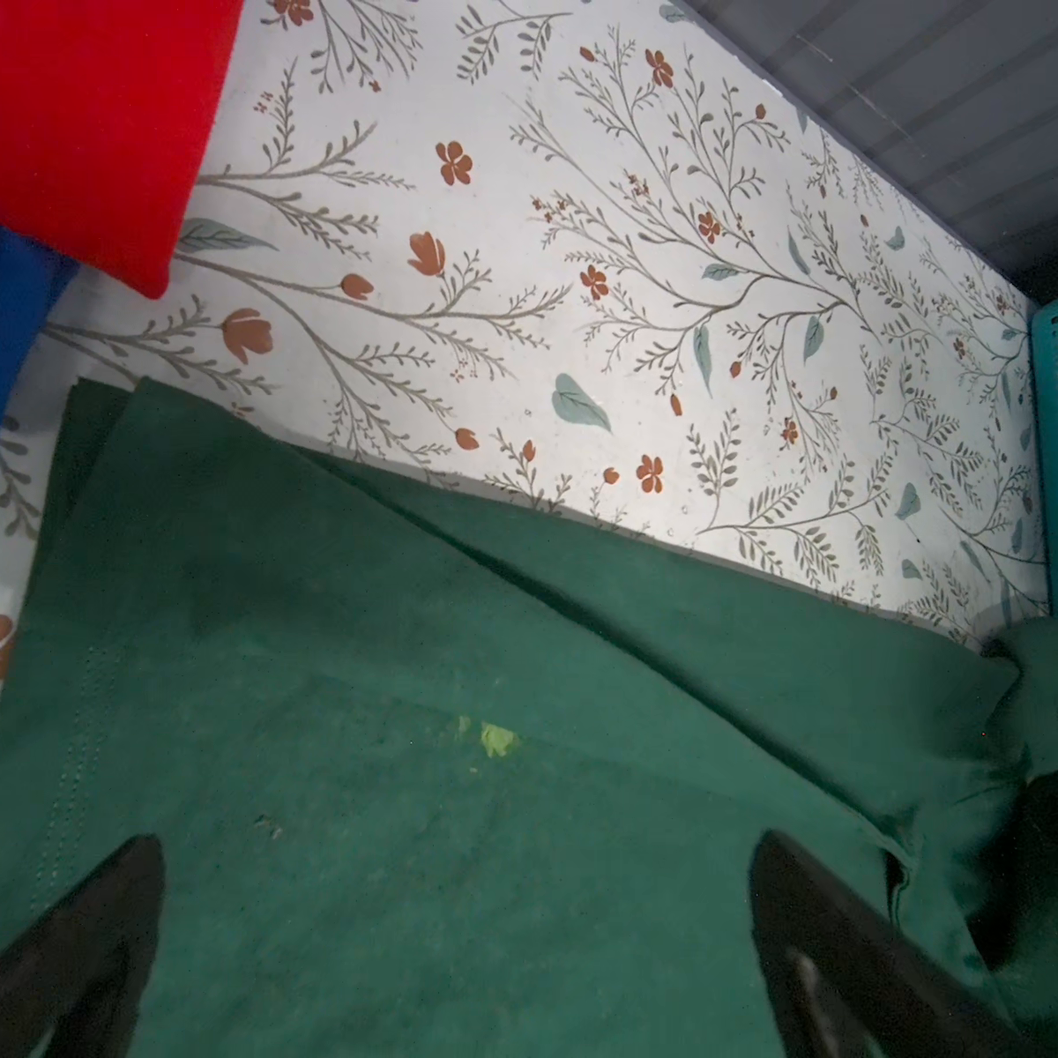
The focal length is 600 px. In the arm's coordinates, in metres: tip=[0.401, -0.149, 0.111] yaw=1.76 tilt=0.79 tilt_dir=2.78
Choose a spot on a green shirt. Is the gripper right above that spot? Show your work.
Green shirt: pixel (340, 685)
Spot straight below the gripper: (300, 771)
Gap right in the picture ≈ 0.011 m
Gap up in the picture ≈ 0.022 m
Picture right, in the arm's axes = (cos(yaw), sin(yaw)) = (cos(1.76), sin(1.76)) = (-0.188, 0.982)
Picture up, in the arm's axes = (-sin(yaw), cos(yaw)) = (-0.982, -0.188)
Move = gap right × picture right + gap up × picture up = 0.011 × (-0.188, 0.982) + 0.022 × (-0.982, -0.188) = (-0.024, 0.007) m
Goal = tip + move = (0.401, -0.149) + (-0.024, 0.007) = (0.377, -0.142) m
Distance to move = √((-0.024)² + 0.007²) = 0.025 m
Lined up (within 0.02 m)? 0.025 ≥ 0.02, so no
